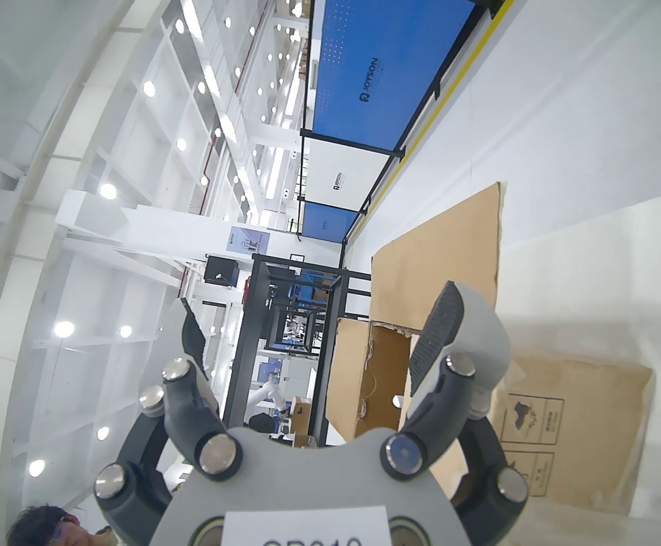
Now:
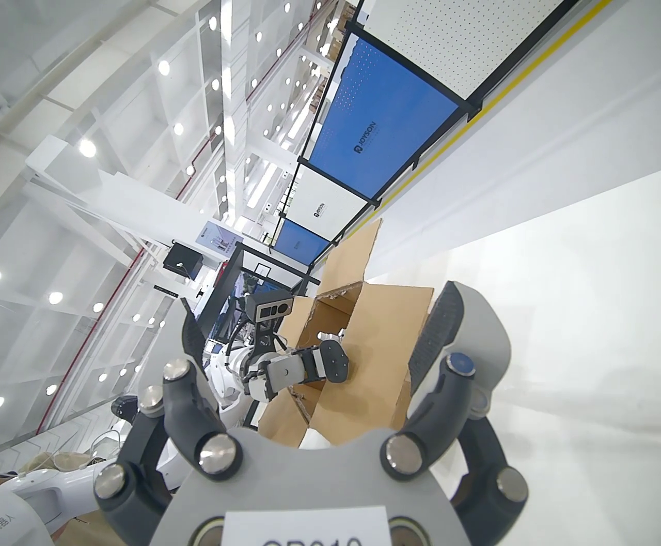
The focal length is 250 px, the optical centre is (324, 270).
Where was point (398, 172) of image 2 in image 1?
[419, 108]
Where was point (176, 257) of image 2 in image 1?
[213, 269]
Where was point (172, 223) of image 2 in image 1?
[200, 238]
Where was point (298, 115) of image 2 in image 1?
[289, 88]
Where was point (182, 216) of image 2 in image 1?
[207, 230]
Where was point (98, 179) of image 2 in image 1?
[124, 217]
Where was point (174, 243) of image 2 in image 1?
[208, 256]
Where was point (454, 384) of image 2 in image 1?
on the gripper
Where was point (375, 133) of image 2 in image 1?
[380, 72]
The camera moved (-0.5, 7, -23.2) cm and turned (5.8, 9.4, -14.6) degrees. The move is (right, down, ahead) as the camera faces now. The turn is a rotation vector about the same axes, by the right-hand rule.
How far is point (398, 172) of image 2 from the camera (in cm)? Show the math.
Match in image 1: (419, 108)
Lens distortion: too large to triangulate
Estimated depth ≈ 265.5 cm
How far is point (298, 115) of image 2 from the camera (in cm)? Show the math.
Match in image 1: (289, 88)
Lens distortion: too large to triangulate
Estimated depth ≈ 610.1 cm
